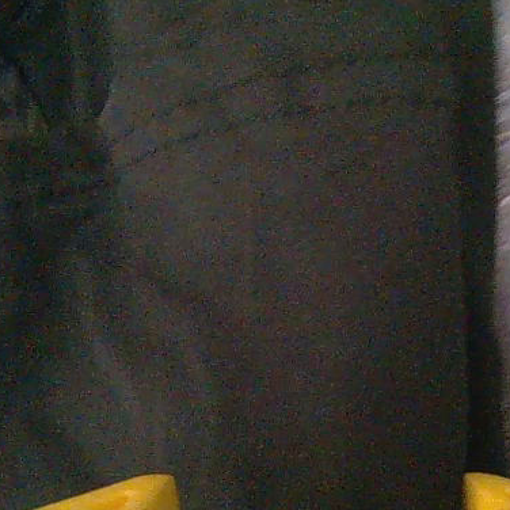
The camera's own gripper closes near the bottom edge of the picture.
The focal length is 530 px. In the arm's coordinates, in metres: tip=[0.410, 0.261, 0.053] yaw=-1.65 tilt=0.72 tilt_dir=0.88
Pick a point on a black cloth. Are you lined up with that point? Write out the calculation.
Black cloth: pixel (229, 252)
Going straight down, the gripper lands at: (375, 462)
Error right in the image ~ -0.042 m
Error up in the image ~ 0.044 m
Image right, in the arm's axes = (cos(yaw), sin(yaw)) = (cos(-1.65), sin(-1.65)) = (-0.079, -0.997)
Image up, in the arm's axes = (-sin(yaw), cos(yaw)) = (0.997, -0.079)
Move = error right * image right + error up * image up = -0.042 * (-0.079, -0.997) + 0.044 * (0.997, -0.079) = (0.047, 0.038) m
Goal = tip + move = (0.410, 0.261) + (0.047, 0.038) = (0.457, 0.299) m
Distance to move = sqrt(0.047**2 + 0.038**2) = 0.060 m
Lined up (within 0.02 m)? 0.060 >= 0.02, so no
